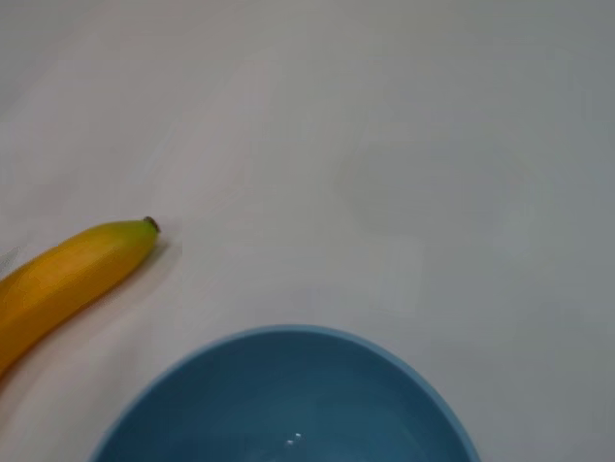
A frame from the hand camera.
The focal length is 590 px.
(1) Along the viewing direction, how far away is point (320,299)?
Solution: 319 mm
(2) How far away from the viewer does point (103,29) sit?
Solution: 542 mm
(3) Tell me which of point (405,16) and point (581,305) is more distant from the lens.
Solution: point (405,16)
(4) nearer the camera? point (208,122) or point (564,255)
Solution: point (564,255)
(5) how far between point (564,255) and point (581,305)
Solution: 28 mm
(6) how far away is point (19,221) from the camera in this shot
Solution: 419 mm
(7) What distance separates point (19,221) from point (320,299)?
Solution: 236 mm
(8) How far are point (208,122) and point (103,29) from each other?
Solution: 191 mm
